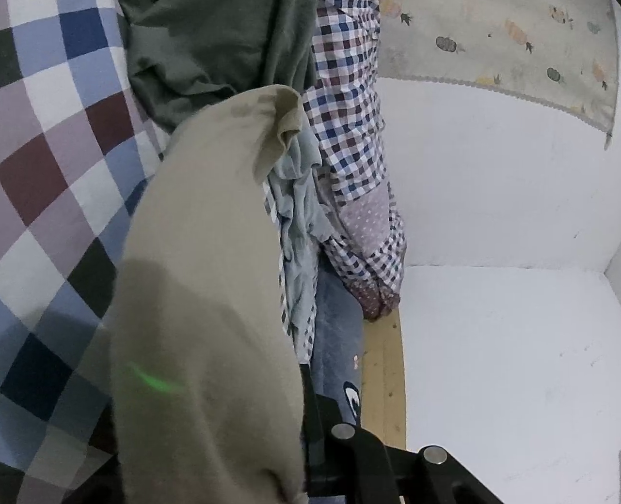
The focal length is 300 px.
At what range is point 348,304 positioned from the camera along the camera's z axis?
1.190 metres

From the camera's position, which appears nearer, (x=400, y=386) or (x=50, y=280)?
(x=50, y=280)

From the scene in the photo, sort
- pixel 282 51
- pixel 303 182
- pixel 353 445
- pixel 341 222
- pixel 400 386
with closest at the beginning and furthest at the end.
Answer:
pixel 353 445 < pixel 282 51 < pixel 303 182 < pixel 341 222 < pixel 400 386

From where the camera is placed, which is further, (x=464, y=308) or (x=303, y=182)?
(x=464, y=308)

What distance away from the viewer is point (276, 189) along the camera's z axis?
0.436 meters

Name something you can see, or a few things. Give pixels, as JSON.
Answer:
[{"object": "dark green garment", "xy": [216, 27]}, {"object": "khaki garment", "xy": [207, 299]}]

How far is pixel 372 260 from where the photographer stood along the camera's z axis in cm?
109.5

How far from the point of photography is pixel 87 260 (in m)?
0.094

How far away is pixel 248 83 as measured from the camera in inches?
8.74

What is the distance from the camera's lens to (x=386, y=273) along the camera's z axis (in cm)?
115.8

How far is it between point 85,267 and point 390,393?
1.276 metres

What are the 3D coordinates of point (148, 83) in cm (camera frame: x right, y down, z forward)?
(-8.8, -10.1, 13.3)

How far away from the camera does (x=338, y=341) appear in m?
1.033

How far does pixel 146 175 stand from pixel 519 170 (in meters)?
1.667

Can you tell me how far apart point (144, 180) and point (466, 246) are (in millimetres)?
1796

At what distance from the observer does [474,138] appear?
1.190m

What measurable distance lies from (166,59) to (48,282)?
0.143 metres

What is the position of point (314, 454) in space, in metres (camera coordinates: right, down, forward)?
(0.002, 0.050, 0.061)
